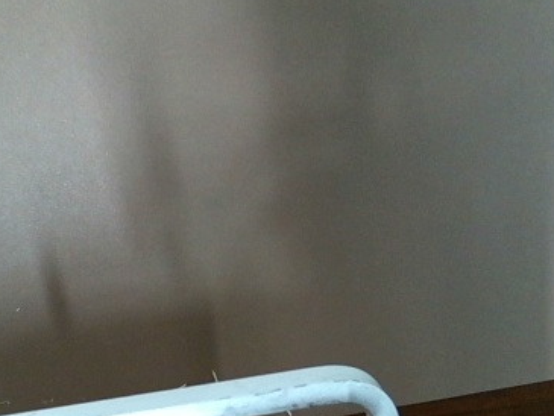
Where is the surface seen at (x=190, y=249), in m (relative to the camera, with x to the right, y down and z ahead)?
(-0.045, 0.022, 0.300)

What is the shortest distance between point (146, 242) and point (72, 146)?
59mm

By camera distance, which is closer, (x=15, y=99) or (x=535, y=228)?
(x=15, y=99)

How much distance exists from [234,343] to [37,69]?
0.557ft

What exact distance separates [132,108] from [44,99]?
0.137 feet

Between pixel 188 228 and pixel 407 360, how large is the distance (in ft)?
0.47

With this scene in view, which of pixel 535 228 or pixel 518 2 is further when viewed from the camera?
pixel 535 228

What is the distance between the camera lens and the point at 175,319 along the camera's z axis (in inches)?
12.02

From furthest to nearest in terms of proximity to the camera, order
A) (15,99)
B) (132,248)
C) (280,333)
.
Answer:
1. (280,333)
2. (132,248)
3. (15,99)

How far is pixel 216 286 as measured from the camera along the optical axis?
306 mm

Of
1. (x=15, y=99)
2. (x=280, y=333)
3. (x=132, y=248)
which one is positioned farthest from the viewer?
(x=280, y=333)

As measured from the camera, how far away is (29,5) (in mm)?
267

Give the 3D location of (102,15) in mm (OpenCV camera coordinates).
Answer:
(-81, -88, 273)

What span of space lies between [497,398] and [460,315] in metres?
0.12

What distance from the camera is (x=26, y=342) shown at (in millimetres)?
294

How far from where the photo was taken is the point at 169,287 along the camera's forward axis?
302 millimetres

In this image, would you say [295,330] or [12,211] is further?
[295,330]

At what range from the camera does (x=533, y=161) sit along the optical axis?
1.051 ft

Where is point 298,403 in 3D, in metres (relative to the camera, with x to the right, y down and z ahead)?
(0.006, 0.055, 0.164)

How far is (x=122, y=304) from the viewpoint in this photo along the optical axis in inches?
11.77

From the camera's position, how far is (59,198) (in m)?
0.28

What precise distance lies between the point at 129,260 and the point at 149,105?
78mm

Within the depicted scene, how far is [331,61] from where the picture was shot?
29.4cm
